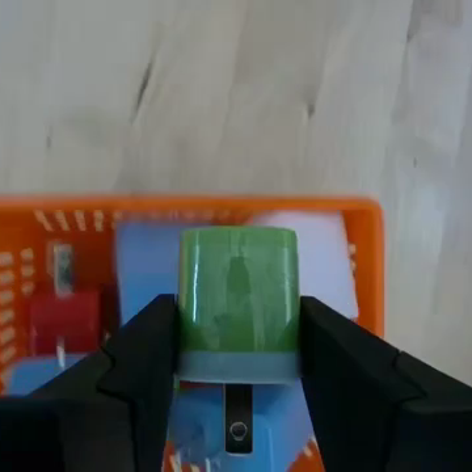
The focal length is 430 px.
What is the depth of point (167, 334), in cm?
8.4
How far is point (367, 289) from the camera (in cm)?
16.6
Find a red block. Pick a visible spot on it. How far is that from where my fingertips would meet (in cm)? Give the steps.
Where the fingertips would meet: at (233, 314), depth ≈ 11.0 cm
Red block: at (63, 315), depth ≈ 14.9 cm
Ahead = object depth - fingertip depth = 14.9 - 11.0 = 3.9 cm
Right of the fingertips ≈ -5.6 cm
Down from the fingertips ≈ 0.7 cm
Straight-line distance = sqrt(ahead^2 + right^2 + down^2) = sqrt(3.9^2 + (-5.6)^2 + 0.7^2) = 6.9 cm
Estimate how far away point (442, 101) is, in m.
0.245
